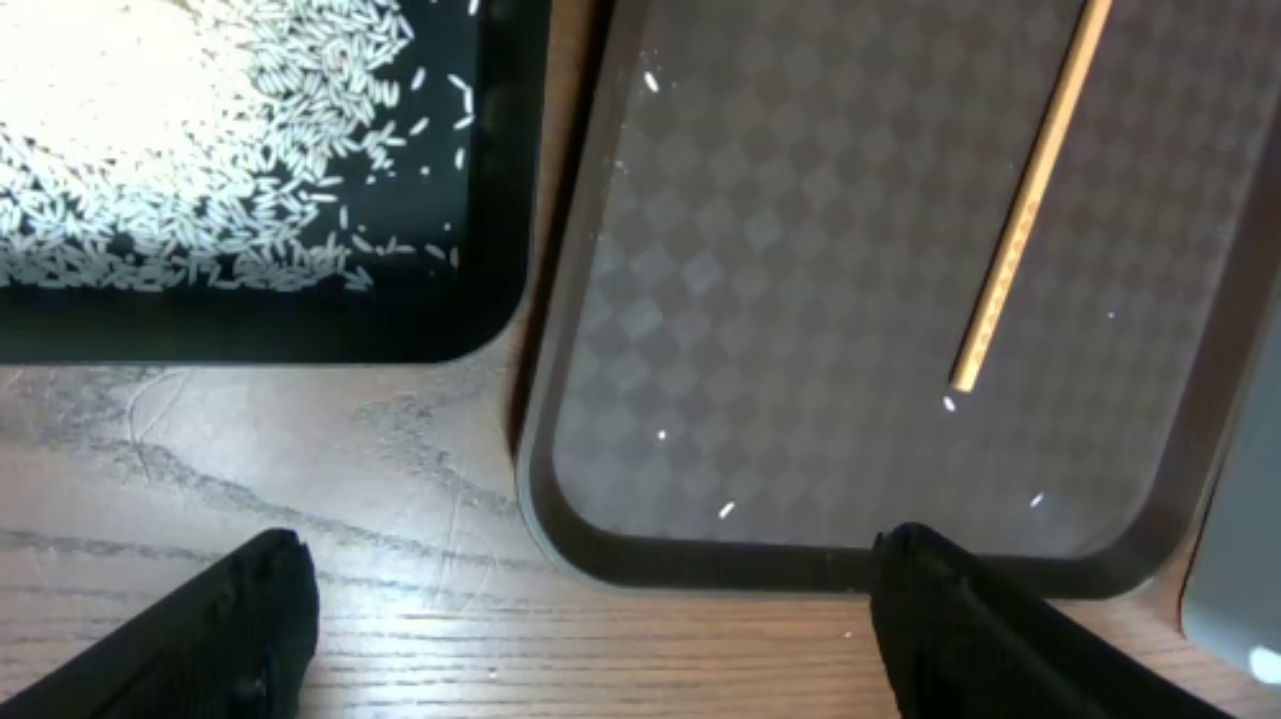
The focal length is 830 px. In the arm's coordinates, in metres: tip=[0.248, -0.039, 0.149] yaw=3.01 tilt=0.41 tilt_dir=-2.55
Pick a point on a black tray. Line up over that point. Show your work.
Black tray: pixel (435, 310)
Going straight down, the gripper lands at: (421, 308)
Offset right in the picture: about 0.004 m
Offset up in the picture: about -0.002 m
Picture right, in the arm's axes = (cos(yaw), sin(yaw)) = (cos(3.01), sin(3.01)) = (-0.991, 0.131)
Picture up, in the arm's axes = (-sin(yaw), cos(yaw)) = (-0.131, -0.991)
Move = offset right * picture right + offset up * picture up = 0.004 * (-0.991, 0.131) + (-0.002) * (-0.131, -0.991) = (-0.004, 0.003) m
Goal = tip + move = (0.248, -0.039) + (-0.004, 0.003) = (0.244, -0.036) m
Distance to move = sqrt((-0.004)^2 + 0.003^2) = 0.005 m
Lined up already (within 0.02 m)? 0.005 < 0.02, so yes
